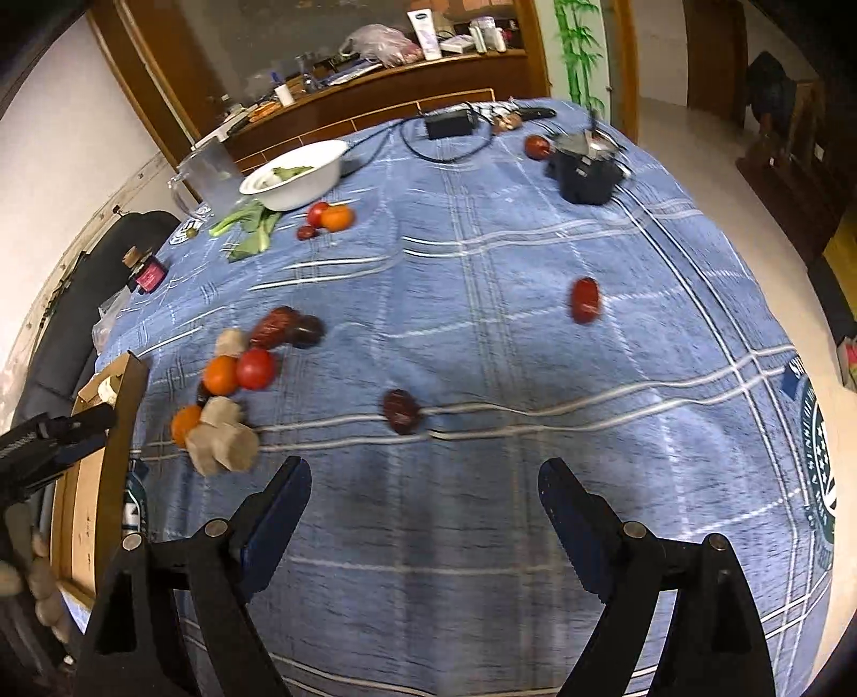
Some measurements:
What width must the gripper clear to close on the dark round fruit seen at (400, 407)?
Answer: That'd be about 1.9 centimetres.
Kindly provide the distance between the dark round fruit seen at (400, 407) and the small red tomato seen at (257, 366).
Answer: Looks like 11.7 centimetres.
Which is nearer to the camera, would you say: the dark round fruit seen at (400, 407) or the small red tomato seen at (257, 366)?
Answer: Looks like the dark round fruit.
